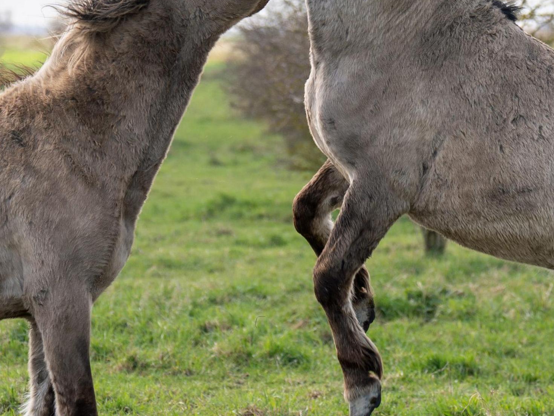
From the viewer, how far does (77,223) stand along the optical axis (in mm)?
4469

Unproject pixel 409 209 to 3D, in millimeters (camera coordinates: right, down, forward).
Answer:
(568, 6, 4559)

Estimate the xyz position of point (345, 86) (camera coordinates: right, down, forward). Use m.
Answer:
(0.29, -0.52, 4.49)

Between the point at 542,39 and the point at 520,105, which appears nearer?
the point at 520,105

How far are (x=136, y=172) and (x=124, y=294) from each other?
17.4ft

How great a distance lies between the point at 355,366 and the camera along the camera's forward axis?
457 cm

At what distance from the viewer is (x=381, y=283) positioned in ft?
35.2

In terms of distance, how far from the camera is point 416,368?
7.88 metres

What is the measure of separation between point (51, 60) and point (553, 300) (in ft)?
21.2

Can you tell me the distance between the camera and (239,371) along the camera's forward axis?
7.73 m

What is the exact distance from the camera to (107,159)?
4586 millimetres

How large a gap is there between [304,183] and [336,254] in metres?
14.8

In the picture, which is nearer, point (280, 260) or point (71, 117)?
point (71, 117)

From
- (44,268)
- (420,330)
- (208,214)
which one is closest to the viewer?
(44,268)

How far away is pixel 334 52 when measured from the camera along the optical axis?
14.9 ft

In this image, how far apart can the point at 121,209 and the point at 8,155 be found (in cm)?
56

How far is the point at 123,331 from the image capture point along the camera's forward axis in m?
8.44

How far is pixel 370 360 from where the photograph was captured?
4621 millimetres

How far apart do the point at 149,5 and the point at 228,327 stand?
4.47 metres

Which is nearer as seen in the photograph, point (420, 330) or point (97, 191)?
point (97, 191)

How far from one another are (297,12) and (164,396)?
6775 millimetres

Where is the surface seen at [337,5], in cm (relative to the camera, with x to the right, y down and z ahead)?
(26, -88, 453)

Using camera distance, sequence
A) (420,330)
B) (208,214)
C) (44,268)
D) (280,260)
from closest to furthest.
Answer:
(44,268) → (420,330) → (280,260) → (208,214)
